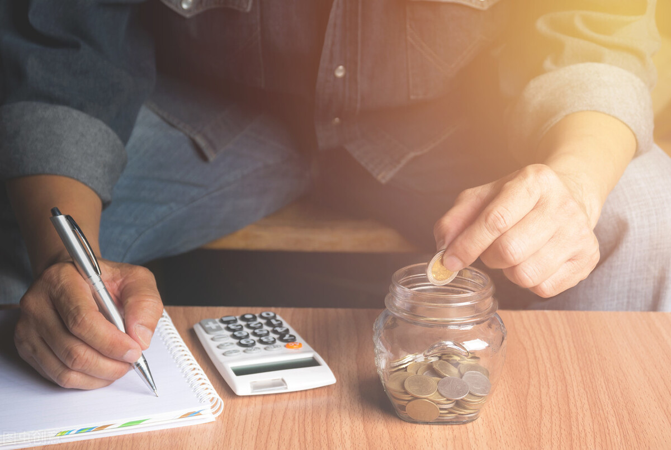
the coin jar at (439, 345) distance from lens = 51.7 cm.
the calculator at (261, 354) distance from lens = 57.6 cm.
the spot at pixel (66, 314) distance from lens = 53.7 cm.
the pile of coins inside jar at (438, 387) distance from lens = 49.9 cm.
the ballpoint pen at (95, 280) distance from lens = 54.6 cm.
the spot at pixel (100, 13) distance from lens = 81.2 cm.
